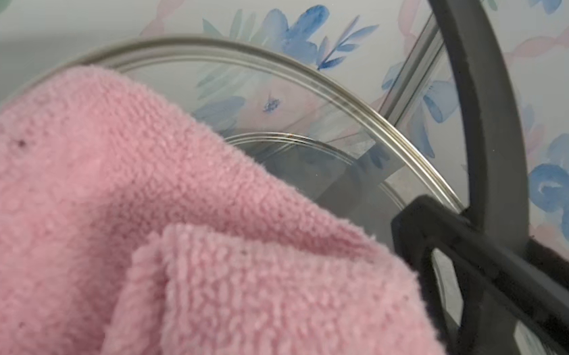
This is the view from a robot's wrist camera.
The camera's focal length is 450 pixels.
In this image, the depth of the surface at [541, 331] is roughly 11 cm.
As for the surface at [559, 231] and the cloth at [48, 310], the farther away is the surface at [559, 231].
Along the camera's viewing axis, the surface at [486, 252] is 12 cm out.
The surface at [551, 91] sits 61 cm from the camera.
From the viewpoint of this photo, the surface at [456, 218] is 14 cm away.
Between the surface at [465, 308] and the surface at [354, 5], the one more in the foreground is the surface at [465, 308].
